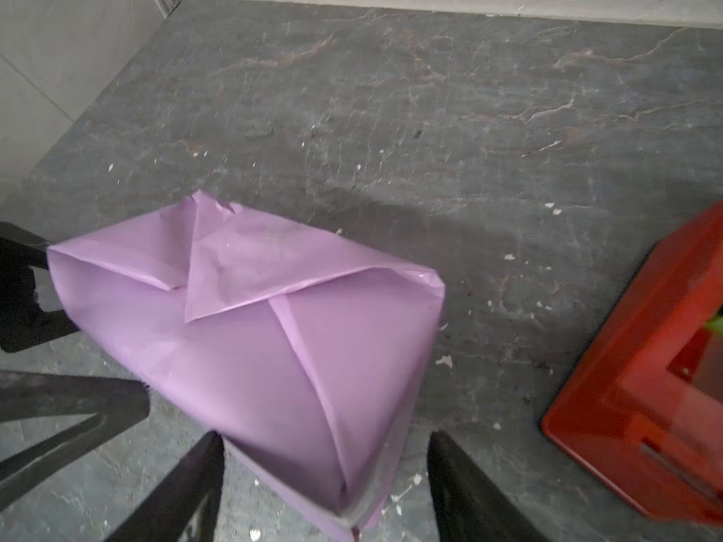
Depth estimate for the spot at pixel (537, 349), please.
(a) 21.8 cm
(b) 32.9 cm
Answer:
a
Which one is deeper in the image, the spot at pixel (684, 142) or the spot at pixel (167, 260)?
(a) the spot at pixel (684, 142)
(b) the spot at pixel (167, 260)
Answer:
a
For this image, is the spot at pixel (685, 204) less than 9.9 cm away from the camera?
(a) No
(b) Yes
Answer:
a
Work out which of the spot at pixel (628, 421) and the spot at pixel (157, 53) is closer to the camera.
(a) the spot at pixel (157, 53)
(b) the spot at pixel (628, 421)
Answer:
b
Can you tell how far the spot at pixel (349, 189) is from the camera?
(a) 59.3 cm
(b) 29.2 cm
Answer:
b
